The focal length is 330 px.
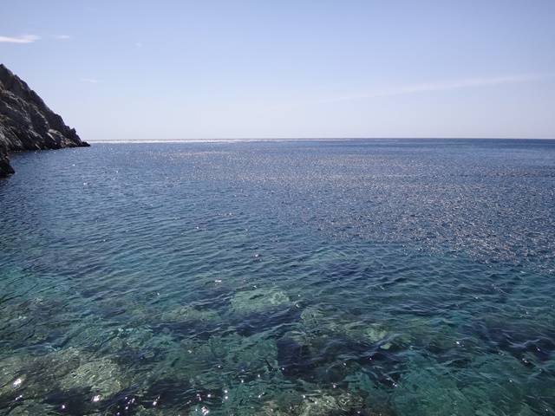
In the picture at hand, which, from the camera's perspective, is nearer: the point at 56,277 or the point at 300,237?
the point at 56,277

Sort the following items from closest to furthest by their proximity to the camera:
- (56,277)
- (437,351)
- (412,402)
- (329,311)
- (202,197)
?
1. (412,402)
2. (437,351)
3. (329,311)
4. (56,277)
5. (202,197)

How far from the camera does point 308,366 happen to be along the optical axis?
13008mm

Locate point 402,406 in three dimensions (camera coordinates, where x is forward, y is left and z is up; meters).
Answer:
(11.16, -4.22, -6.70)

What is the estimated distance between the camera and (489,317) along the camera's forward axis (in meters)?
16.7

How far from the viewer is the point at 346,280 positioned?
21125 millimetres

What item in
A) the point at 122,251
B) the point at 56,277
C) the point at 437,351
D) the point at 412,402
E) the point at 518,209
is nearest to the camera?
the point at 412,402

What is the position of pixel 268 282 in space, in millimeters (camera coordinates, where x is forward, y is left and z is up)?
(20828, 572, -4659)

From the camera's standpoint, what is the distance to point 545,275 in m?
21.8

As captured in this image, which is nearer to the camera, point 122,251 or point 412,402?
point 412,402

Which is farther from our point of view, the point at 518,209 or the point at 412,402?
the point at 518,209

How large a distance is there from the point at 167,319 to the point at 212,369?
15.4 feet

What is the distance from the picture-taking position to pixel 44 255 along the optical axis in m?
24.9

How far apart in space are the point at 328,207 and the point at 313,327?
28.3 metres

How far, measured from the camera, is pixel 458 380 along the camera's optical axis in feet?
40.9

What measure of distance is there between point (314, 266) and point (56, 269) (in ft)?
57.6

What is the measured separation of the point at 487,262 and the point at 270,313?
17192 millimetres

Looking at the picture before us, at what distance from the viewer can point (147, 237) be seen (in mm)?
29188

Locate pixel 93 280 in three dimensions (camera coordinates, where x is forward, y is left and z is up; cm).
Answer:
(2061, 1146, -450)

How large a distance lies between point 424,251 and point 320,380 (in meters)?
17.6

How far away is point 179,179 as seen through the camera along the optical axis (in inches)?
2773

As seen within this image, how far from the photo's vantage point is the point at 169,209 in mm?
41125

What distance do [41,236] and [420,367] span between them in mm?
31262
